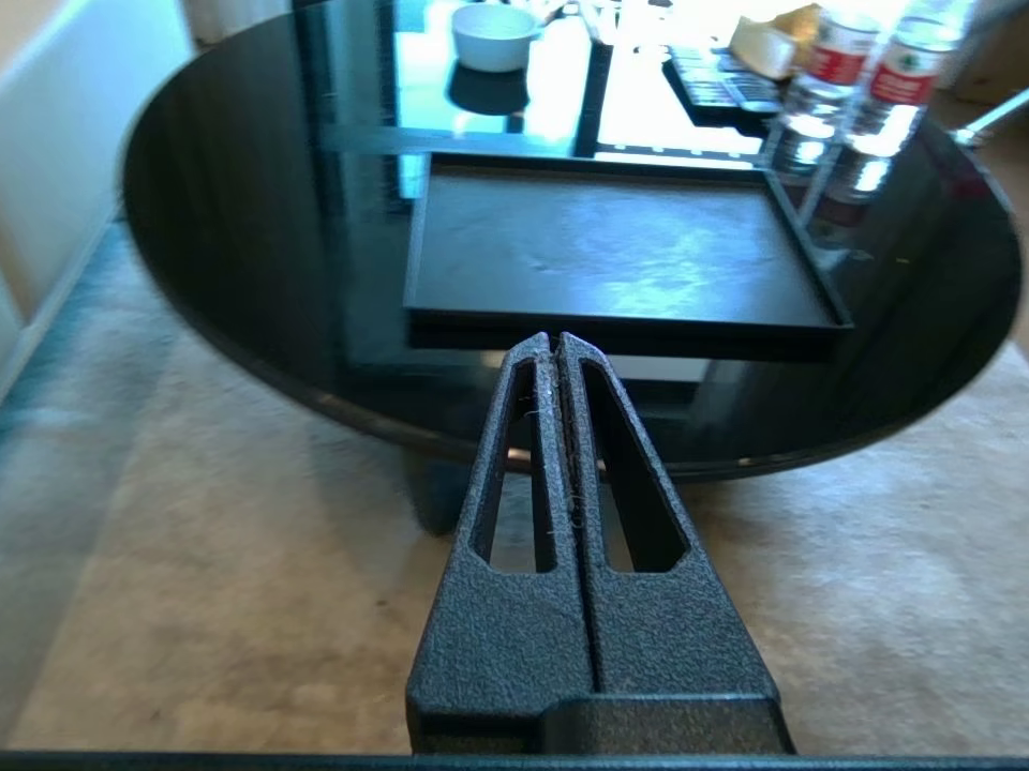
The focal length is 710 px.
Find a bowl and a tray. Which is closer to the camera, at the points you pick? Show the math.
Bowl: pixel (495, 46), depth ≈ 85.5 cm
Tray: pixel (647, 258), depth ≈ 62.0 cm
Compare the depths: 62.0 < 85.5
Answer: tray
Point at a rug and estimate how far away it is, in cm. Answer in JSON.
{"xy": [157, 595], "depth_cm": 85.1}
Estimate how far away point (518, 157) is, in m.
0.70
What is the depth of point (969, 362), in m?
0.56
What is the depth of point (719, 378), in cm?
53.0
